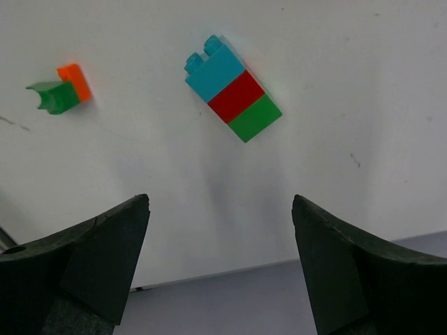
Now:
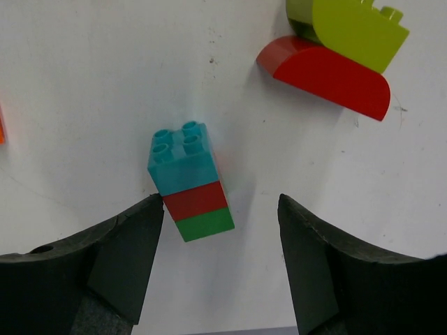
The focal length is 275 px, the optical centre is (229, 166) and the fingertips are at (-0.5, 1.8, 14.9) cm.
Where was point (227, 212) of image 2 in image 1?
[267, 100]
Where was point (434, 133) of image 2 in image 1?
out of view
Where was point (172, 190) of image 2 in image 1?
[213, 93]
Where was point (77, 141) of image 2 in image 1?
[138, 80]
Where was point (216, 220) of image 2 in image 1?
[262, 112]
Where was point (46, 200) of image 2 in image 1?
[131, 142]
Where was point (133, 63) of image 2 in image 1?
out of view
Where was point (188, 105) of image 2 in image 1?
[205, 25]
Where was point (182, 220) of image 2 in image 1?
[232, 120]
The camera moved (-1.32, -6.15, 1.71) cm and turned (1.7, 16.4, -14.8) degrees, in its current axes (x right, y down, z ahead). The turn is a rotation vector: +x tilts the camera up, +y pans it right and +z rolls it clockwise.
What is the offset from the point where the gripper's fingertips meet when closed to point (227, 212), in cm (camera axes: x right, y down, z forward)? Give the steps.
In image 1: (267, 100)
Lens distortion: small
Without the rotation = (267, 100) rotated by (-1.7, -16.4, 14.8) degrees = (203, 111)
Disparity in y = 111 - 212 = -101 px
Pixels from centre = 111 - 166 = -55 px
Depth = (focal length * move down - pixels from centre * move ahead) / disparity = (275 * (-6.15) - (-55) * 1.71) / (-101) = (-1691.25 - (-94.05)) / (-101) = -1597.2 / (-101) = 15.8 cm
Right of the camera = (x - centre x) * depth / focal length = (227 - 229) * 15.8 / 275 = -0.1 cm
Down from the camera = (y - centre y) * depth / focal length = (212 - 166) * 15.8 / 275 = 2.6 cm
From the fingertips = (right, down, depth) - fingertips = (-0.1, 2.6, 15.8) - (-0.5, 1.8, 14.9) = (0.4, 0.8, 0.9) cm
Would the fingertips close on that exact spot? maybe
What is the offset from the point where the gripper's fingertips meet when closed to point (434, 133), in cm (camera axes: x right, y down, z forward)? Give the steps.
In image 1: out of view, so can't triangulate
Depth by eye ≈ 18.6 cm
Right of the camera ≈ 14.1 cm
Down from the camera ≈ -2.2 cm
From the fingertips = (right, down, depth) - fingertips = (14.1, -2.2, 18.6) - (-0.5, 1.8, 14.9) = (14.6, -4.0, 3.7) cm
Would the fingertips close on that exact spot? no
